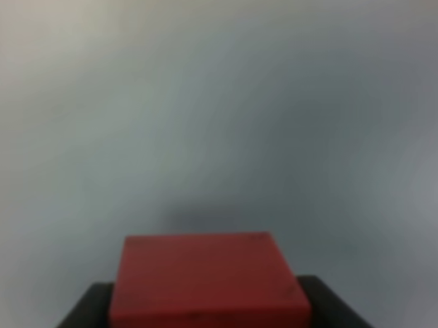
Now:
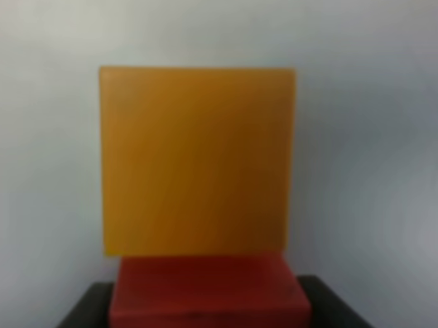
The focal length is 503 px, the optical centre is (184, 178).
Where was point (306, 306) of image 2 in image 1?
on the gripper
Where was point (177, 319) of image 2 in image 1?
moved
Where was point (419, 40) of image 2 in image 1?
out of view
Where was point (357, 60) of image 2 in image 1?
out of view
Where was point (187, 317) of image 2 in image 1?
moved
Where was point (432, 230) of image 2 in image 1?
out of view
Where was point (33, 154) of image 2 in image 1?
out of view
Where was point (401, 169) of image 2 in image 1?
out of view
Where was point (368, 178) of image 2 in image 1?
out of view
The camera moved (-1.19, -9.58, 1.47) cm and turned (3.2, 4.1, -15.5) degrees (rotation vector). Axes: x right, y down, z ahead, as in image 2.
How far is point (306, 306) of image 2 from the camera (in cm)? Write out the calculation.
In image 1: it moves with the camera, so can't triangulate
Depth by eye ≈ 11.0 cm
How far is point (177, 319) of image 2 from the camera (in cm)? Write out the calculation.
In image 1: it moved, so can't triangulate
Depth by eye ≈ 10.7 cm
